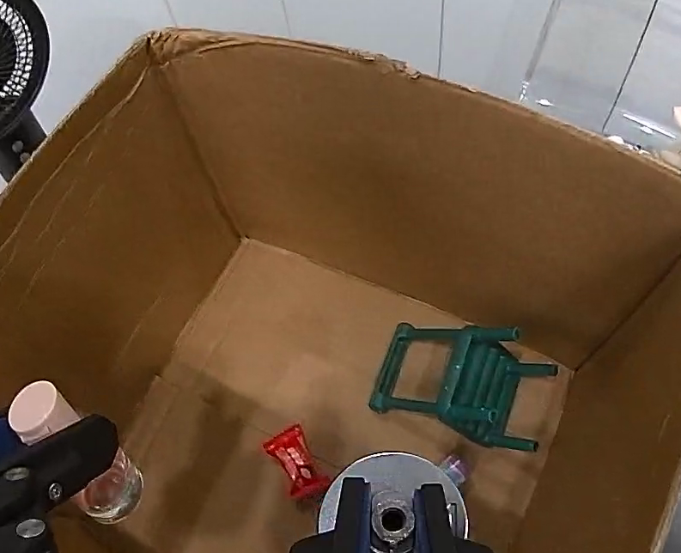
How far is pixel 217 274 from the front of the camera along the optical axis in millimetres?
402

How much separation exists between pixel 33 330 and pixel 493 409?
270mm

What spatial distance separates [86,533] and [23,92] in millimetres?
554

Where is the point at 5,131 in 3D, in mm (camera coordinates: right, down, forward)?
(-439, -208, 580)

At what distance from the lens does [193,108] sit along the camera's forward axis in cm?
28.6

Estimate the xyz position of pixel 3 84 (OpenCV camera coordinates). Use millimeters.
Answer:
(-438, -268, 558)

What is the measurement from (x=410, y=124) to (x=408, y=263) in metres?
0.123

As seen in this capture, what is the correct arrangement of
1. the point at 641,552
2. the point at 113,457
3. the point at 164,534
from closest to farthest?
the point at 641,552
the point at 113,457
the point at 164,534

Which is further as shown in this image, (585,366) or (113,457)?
(585,366)

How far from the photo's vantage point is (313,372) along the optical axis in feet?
1.176

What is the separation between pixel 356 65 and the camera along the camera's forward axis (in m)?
0.210

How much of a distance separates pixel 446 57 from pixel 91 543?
1184 mm

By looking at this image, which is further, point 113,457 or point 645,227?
point 645,227

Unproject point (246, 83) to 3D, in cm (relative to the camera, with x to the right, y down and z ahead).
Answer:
(-4.7, -9.7, 25.1)

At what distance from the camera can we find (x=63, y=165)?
0.771 ft

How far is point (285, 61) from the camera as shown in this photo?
0.740 ft

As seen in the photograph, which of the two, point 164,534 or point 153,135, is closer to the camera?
point 153,135

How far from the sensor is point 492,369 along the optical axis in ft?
1.046

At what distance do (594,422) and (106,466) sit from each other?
0.720ft

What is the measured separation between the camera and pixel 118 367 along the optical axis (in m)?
0.334

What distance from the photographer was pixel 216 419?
13.79 inches

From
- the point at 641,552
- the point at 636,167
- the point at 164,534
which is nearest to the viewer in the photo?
the point at 641,552

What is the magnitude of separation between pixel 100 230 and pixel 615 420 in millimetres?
282
